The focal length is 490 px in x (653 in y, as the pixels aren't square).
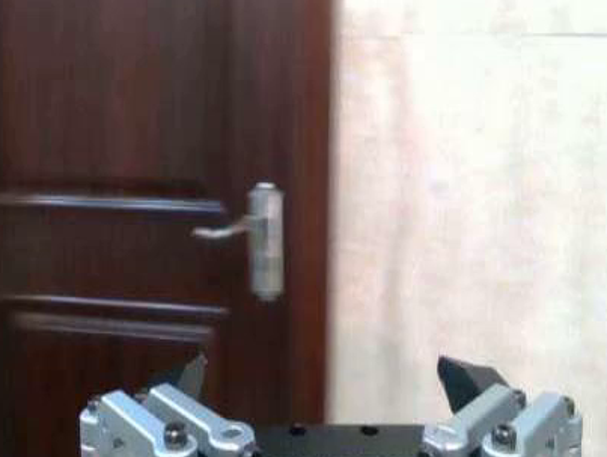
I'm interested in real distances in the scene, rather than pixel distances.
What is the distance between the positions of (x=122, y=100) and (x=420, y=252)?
1.694 feet

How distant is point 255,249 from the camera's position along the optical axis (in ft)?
2.586

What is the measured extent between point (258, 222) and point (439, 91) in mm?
310

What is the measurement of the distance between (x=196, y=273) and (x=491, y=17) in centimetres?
53.1

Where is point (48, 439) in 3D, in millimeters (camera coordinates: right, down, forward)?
(-461, 286, 891)

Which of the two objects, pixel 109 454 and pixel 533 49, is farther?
pixel 533 49

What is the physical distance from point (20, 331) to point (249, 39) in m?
0.567

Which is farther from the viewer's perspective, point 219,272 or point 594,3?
point 219,272

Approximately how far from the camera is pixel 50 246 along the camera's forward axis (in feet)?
2.803

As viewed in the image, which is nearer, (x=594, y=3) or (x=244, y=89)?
(x=594, y=3)

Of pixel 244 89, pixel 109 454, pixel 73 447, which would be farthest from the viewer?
pixel 73 447

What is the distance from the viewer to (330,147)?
26.16 inches

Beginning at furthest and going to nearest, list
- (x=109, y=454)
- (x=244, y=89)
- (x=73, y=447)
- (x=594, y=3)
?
(x=73, y=447), (x=244, y=89), (x=594, y=3), (x=109, y=454)

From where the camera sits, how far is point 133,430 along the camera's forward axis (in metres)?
0.135

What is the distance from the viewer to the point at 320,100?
2.165 feet

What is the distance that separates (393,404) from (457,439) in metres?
0.598

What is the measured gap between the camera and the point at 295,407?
2.330ft

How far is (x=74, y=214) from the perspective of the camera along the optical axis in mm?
842

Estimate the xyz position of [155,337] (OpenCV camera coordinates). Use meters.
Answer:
(-0.251, 0.138, 0.840)

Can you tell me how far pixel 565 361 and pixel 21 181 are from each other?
34.98 inches

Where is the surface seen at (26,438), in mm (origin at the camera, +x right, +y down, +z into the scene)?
(-506, 287, 897)

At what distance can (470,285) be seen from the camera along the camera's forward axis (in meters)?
0.674

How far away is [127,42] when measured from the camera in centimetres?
80.1
